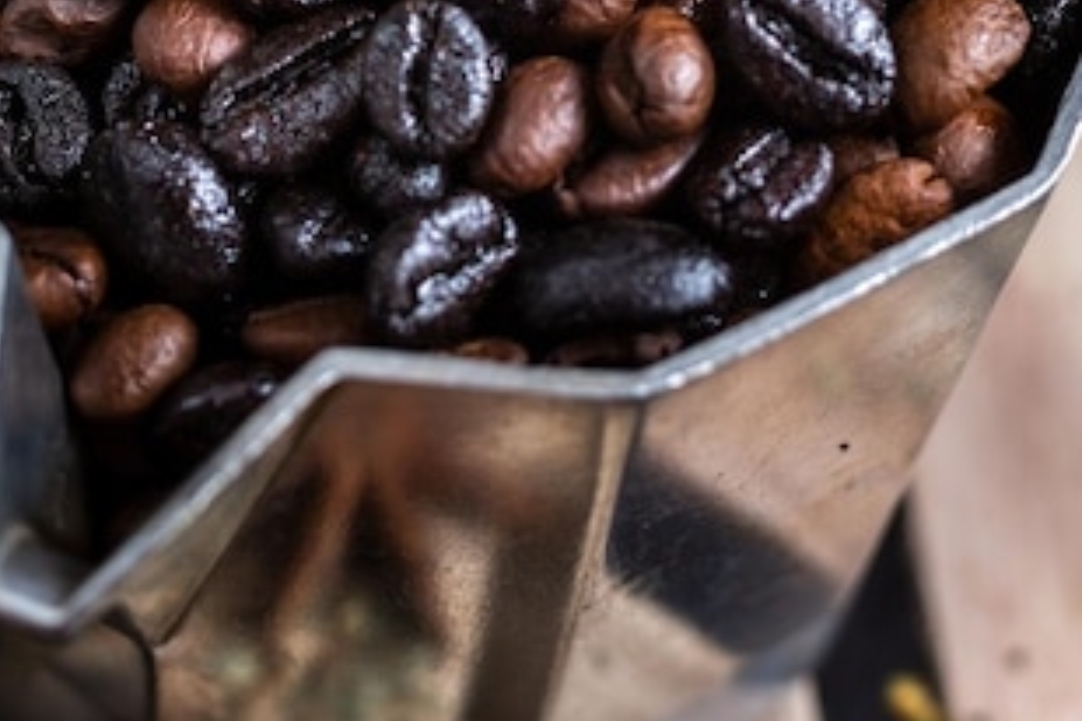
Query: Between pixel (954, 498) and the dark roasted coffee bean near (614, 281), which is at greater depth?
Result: Pixel (954, 498).
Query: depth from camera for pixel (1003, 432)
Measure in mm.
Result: 298 mm.
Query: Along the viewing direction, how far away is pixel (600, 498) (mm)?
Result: 238 mm.
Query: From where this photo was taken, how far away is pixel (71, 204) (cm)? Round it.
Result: 25 cm.
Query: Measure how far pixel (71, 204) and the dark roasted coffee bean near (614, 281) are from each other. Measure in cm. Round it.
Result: 3 cm.
